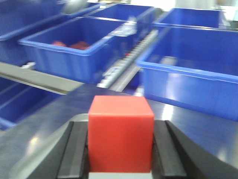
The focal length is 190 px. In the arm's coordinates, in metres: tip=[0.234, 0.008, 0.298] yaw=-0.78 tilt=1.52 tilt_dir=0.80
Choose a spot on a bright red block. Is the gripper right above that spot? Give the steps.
Bright red block: pixel (120, 134)
Spot straight below the gripper: (118, 129)
Error right in the picture ≈ 0.001 m
Error up in the picture ≈ -0.020 m
Picture right, in the arm's axes = (cos(yaw), sin(yaw)) = (cos(-0.78), sin(-0.78)) = (0.711, -0.703)
Picture up, in the arm's axes = (-sin(yaw), cos(yaw)) = (0.703, 0.711)
Move = error right × picture right + error up × picture up = 0.001 × (0.711, -0.703) + (-0.020) × (0.703, 0.711) = (-0.013, -0.015) m
Goal = tip + move = (0.234, 0.008) + (-0.013, -0.015) = (0.221, -0.007) m
Length of the move = √((-0.013)² + (-0.015)²) = 0.01985 m
Lined up (within 0.02 m)? 0.01985 < 0.02, so yes
